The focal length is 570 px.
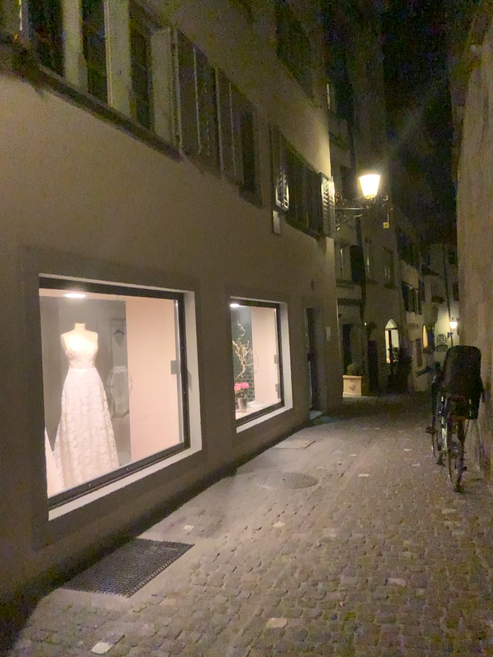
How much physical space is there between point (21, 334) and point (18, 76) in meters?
1.73

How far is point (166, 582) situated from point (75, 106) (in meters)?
3.49

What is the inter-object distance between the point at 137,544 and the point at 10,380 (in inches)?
64.1

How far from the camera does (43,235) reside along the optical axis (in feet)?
12.9

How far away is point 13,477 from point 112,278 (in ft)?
5.90

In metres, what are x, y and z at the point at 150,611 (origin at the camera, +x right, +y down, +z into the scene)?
(-0.55, 1.62, 3.30)

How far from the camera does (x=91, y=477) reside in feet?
15.2

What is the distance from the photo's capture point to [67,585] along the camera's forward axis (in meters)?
3.69

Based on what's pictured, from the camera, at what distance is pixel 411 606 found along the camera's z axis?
10.2ft

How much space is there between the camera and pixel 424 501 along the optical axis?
4.91 metres

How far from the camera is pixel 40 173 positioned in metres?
3.94

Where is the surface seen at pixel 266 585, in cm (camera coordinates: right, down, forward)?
(12, 156, 351)

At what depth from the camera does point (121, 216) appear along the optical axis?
4905 millimetres

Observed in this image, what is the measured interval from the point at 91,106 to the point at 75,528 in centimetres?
326

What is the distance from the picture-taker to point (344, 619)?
3041mm

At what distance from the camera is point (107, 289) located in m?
4.73

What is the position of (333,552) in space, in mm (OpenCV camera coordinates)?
(589, 1517, 3909)

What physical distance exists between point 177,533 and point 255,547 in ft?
2.29
